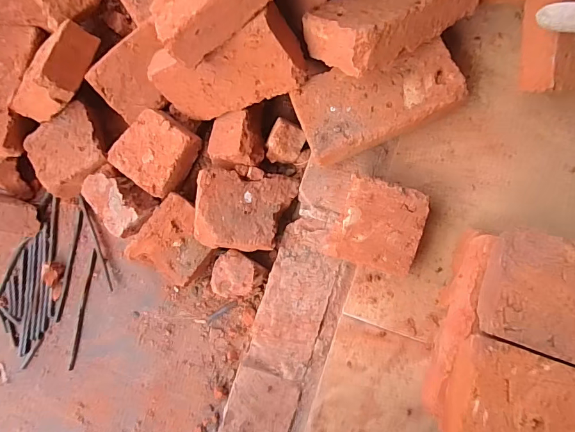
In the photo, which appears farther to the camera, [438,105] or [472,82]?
[472,82]

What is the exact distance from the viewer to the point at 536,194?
499 mm

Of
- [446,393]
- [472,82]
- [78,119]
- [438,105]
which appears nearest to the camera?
[446,393]

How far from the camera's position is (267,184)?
0.537 meters

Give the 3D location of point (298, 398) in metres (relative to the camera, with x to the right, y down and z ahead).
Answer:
(0.014, 0.236, 0.508)

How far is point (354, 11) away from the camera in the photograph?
0.439m

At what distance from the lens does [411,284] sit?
50.4 centimetres

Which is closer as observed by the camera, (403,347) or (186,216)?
(403,347)

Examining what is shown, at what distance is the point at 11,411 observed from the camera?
23.08 inches

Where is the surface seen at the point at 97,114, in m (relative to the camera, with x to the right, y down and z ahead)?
(-0.292, -0.155, 0.601)

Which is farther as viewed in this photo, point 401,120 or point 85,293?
point 85,293

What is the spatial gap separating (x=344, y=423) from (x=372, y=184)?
30.2 centimetres

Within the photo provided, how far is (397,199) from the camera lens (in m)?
0.467

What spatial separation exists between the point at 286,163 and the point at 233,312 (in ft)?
0.763

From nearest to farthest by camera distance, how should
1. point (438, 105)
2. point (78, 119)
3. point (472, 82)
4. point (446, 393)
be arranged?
point (446, 393), point (438, 105), point (472, 82), point (78, 119)

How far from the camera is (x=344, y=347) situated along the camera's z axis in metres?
0.509

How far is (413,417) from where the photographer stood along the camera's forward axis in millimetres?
491

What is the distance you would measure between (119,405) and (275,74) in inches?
20.51

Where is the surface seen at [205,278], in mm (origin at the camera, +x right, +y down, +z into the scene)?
(-122, 93, 587)

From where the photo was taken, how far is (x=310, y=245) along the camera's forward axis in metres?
0.526

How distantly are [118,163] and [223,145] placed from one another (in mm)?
159

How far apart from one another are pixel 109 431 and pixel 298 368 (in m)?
0.307

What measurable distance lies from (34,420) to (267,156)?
522 millimetres
